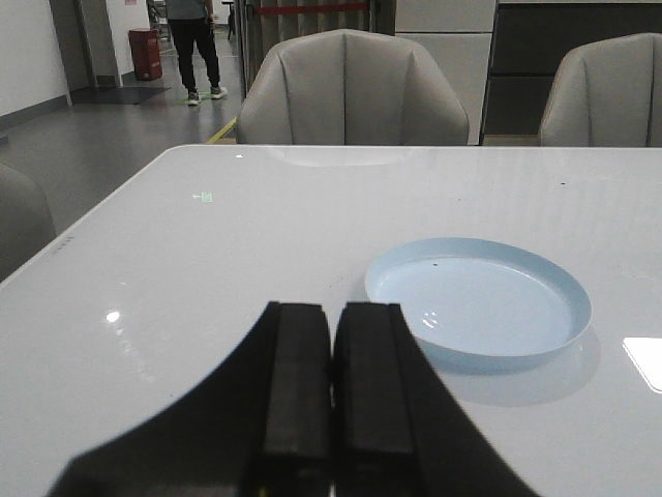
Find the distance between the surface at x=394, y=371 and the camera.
about 9.0 cm
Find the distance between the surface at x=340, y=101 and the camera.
about 115.7 cm
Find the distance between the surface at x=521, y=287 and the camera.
about 47.2 cm
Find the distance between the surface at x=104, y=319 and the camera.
about 43.2 cm
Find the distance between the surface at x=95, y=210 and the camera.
about 64.4 cm
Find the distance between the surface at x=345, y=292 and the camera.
about 46.5 cm
